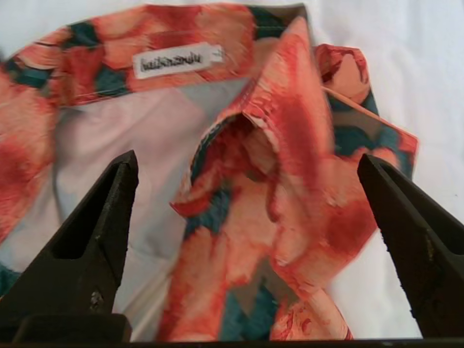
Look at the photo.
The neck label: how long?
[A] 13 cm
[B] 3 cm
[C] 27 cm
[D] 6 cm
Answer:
D
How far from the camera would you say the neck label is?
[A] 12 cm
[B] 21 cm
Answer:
B
